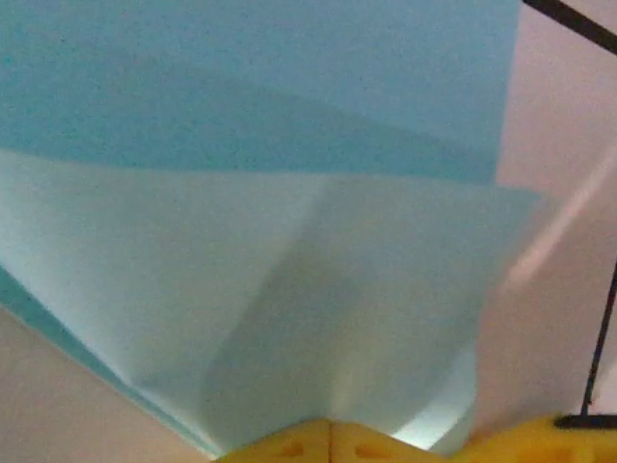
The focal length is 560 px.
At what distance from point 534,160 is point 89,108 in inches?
3.41

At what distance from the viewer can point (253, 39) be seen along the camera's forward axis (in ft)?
0.241

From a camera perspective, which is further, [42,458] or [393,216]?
[393,216]

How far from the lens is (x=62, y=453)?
6.8cm

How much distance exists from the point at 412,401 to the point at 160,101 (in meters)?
0.070

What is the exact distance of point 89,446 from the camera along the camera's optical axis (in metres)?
0.070

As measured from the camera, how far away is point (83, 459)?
7.0cm

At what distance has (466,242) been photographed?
0.105 metres

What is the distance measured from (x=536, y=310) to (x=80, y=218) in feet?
0.324

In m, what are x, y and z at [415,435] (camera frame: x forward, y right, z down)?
(0.105, 0.021, 0.039)

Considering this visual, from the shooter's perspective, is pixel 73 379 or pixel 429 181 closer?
pixel 73 379

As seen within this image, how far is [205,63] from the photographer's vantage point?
0.070 metres

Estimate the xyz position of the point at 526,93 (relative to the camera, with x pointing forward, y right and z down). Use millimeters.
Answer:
(107, 42, -27)

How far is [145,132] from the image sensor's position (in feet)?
0.218

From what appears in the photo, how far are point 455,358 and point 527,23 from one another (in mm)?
65

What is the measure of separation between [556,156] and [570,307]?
38mm

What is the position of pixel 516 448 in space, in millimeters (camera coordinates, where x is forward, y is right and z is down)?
(106, 41, 42)

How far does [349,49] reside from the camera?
0.082m

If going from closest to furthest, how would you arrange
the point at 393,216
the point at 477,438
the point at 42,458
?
the point at 42,458 → the point at 393,216 → the point at 477,438

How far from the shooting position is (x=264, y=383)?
8.2cm

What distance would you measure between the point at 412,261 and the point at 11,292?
0.062 meters

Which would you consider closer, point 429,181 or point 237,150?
point 237,150

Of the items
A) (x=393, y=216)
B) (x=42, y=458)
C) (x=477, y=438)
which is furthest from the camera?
(x=477, y=438)
